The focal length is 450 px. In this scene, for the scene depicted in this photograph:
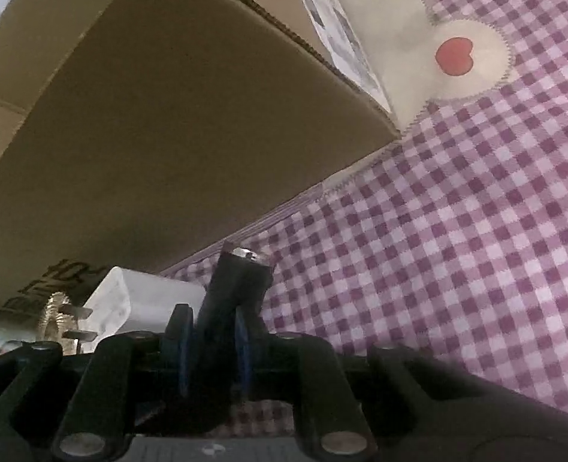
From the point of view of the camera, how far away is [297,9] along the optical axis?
125 mm

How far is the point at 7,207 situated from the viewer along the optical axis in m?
0.149

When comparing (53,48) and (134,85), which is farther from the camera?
(53,48)

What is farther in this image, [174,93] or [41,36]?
[41,36]

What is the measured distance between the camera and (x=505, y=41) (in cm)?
14.0

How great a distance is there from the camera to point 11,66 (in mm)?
319

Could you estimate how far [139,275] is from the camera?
0.184m

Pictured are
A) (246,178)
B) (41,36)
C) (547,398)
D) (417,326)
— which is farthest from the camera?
(41,36)

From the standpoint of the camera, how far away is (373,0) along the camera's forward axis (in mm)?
184

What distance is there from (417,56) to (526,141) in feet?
0.193

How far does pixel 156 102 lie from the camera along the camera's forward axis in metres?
0.119

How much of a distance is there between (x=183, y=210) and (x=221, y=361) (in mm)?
75

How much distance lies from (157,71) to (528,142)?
0.116m

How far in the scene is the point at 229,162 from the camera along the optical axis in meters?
0.155

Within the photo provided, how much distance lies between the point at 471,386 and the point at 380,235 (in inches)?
3.44

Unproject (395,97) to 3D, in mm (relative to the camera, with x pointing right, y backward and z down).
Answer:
(45, -167, -51)

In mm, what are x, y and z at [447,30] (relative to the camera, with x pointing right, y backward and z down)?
(67, -156, -77)

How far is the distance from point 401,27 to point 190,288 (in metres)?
0.149

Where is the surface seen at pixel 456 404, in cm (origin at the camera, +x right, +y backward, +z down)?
(3.0, -6.9, 2.9)

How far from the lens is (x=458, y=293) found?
13.5 centimetres

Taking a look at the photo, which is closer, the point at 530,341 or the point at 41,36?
the point at 530,341

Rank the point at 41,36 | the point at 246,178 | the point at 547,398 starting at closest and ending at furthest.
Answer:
the point at 547,398, the point at 246,178, the point at 41,36

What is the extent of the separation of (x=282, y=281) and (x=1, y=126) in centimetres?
32.7
